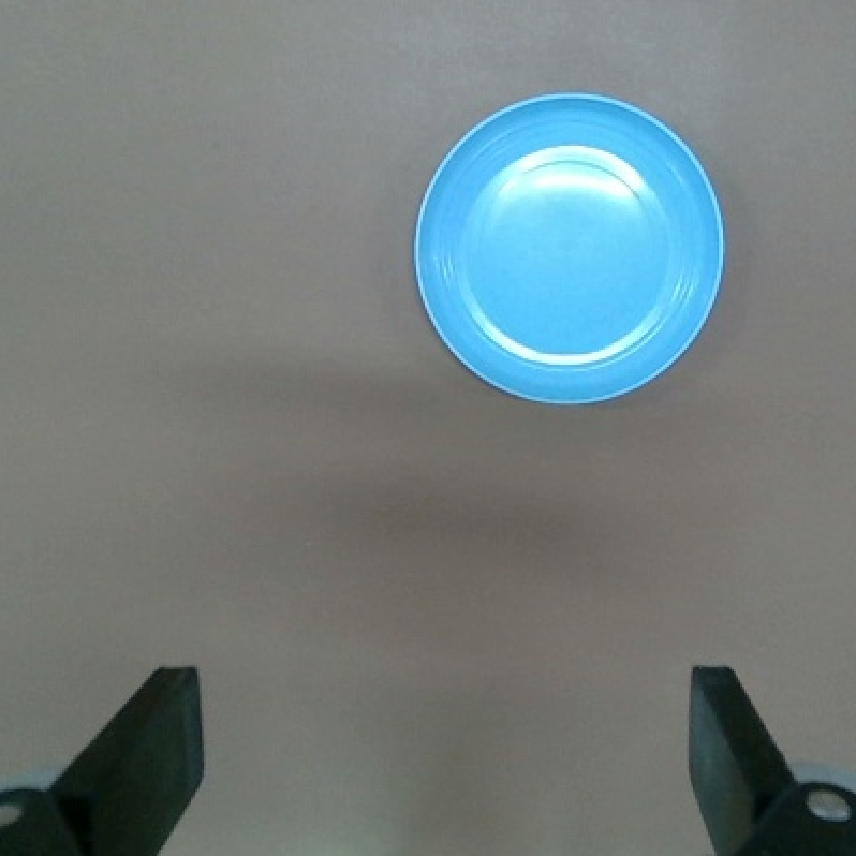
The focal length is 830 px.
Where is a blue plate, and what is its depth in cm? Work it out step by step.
Position in the image: (567, 252)
Opposite edges: (415, 248), (724, 248)
Span in the image = 724 - 415 = 309 px
True span ≈ 19.9 cm
Distance = focal length · true span / span in the image = 830 · 19.9 / 309 = 53.5 cm
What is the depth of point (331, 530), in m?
0.59
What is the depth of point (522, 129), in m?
0.53
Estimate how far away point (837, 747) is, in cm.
62.1
